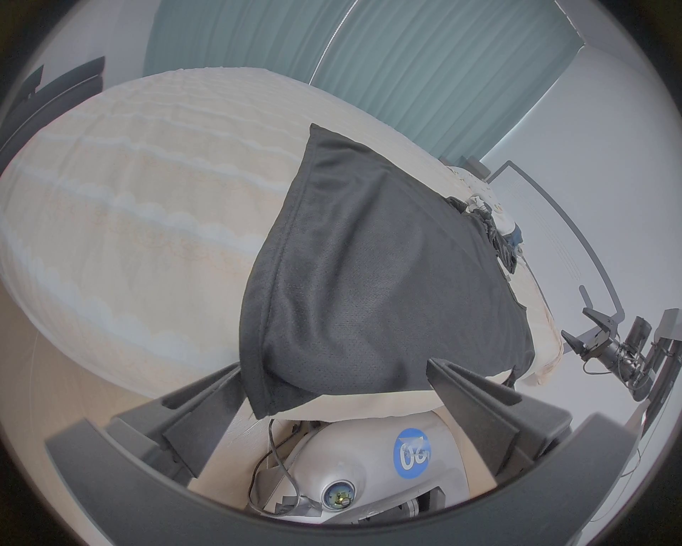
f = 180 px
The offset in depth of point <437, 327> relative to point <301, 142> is -82 millimetres.
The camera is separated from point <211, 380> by 61 millimetres.
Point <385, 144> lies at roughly 495 millimetres from the camera.
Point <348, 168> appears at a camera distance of 245 millimetres.
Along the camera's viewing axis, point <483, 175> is 1282 millimetres out.
